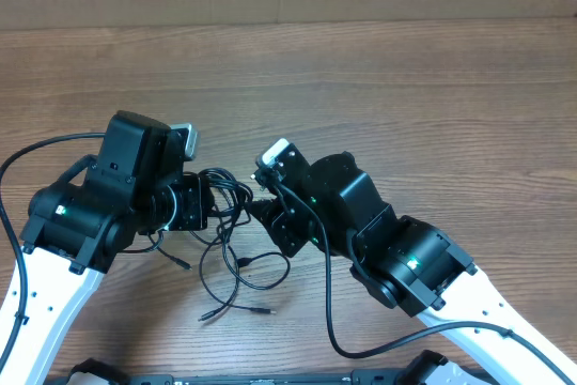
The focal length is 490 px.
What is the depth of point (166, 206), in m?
0.542
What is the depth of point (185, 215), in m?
0.574
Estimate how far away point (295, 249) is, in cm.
60.7
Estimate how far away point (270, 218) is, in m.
0.598
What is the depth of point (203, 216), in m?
0.564
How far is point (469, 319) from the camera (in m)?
0.431
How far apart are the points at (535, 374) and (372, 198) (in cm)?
20.1
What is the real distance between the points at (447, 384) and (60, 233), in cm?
52.7
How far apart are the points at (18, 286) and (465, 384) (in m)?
0.542
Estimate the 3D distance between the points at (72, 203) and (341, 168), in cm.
25.5
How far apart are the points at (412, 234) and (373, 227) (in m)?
0.038
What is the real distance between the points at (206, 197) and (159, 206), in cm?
12.7
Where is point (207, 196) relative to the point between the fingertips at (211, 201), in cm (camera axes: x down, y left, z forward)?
-0.8, 0.3, -1.9
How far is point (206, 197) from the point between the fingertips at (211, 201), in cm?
2.4
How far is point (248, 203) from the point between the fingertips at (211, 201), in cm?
5.2
